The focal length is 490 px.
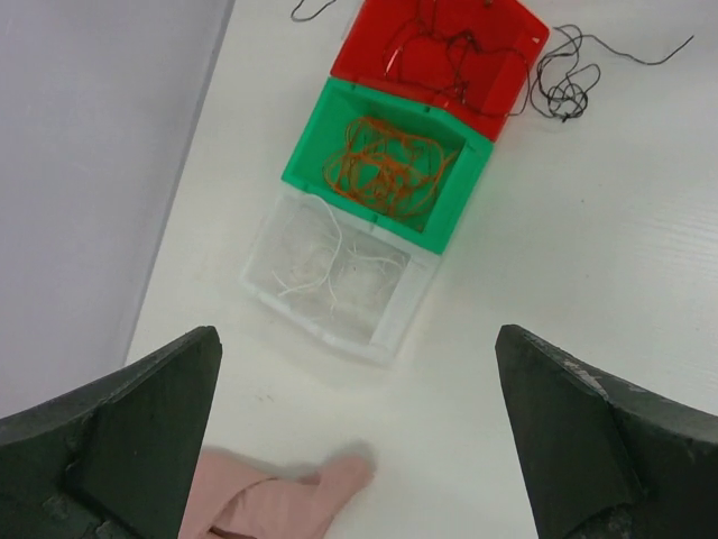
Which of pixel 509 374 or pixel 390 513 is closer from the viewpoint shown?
pixel 509 374

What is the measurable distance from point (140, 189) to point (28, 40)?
8.34 inches

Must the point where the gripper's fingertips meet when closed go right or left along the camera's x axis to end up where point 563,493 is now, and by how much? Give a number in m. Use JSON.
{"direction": "right", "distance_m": 0.043}

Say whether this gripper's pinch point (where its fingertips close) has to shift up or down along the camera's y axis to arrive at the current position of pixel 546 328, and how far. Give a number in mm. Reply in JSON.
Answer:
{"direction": "down", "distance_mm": 36}

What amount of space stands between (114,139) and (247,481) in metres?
0.457

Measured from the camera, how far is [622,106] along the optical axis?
0.448 m

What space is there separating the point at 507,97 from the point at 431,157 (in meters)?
0.094

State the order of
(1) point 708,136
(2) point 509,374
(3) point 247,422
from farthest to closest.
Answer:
(3) point 247,422 > (1) point 708,136 > (2) point 509,374

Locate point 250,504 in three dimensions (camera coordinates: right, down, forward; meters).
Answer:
(-0.116, 0.252, 0.517)

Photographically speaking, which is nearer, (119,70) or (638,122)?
(638,122)

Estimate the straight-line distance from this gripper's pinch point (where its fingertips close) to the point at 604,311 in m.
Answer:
0.355

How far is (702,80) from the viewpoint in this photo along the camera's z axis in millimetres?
421

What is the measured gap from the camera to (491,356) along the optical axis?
466 millimetres

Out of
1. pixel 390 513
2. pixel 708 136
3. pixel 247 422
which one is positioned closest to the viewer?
pixel 708 136

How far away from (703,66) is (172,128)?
638 mm

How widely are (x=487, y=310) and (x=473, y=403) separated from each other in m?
0.091

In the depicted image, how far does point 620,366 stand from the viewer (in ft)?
1.365

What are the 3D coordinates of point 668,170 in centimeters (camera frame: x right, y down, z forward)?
(27.3, -8.8, 42.3)

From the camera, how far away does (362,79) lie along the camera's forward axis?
1.606ft

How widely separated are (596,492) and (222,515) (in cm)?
54.2

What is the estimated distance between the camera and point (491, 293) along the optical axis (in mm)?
475

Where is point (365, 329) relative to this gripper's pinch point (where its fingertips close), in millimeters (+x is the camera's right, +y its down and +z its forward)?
(7, 46, 377)

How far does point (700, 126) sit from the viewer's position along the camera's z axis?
41.7cm

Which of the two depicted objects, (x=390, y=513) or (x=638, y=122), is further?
(x=390, y=513)

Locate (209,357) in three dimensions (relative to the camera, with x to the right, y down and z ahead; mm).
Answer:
(-42, 25, 137)

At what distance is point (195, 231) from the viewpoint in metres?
0.668

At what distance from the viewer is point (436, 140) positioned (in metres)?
0.492
